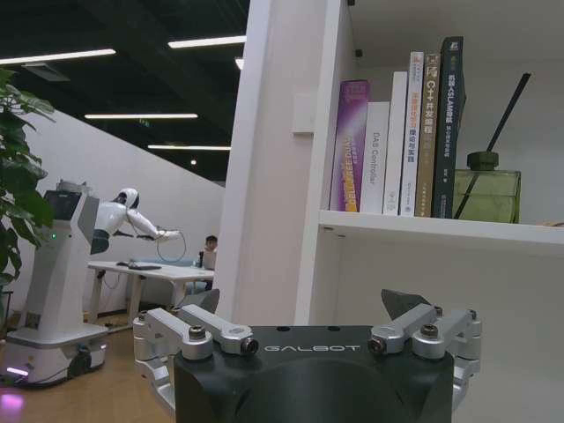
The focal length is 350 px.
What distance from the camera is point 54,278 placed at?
2181 mm

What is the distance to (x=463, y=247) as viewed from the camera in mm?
550

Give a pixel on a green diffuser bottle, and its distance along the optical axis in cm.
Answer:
[486,185], 48.0 cm

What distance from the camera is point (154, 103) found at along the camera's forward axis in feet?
20.756

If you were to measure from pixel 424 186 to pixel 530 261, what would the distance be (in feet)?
0.897

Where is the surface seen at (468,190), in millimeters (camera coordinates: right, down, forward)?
(267, -35, 489)

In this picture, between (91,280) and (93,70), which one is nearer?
(91,280)

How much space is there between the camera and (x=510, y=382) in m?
0.547

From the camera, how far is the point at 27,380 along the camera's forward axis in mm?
2089

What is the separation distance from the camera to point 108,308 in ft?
12.602

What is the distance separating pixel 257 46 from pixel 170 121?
6.490m

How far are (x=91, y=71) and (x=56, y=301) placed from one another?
4.880 m

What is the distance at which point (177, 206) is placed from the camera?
16.382 feet

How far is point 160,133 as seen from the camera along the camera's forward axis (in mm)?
6788

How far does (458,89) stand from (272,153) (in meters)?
0.373

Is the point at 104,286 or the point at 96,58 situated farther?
the point at 96,58

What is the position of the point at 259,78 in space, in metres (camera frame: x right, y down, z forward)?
(-0.046, -0.296, 0.747)

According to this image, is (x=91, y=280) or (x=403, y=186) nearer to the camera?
(x=403, y=186)
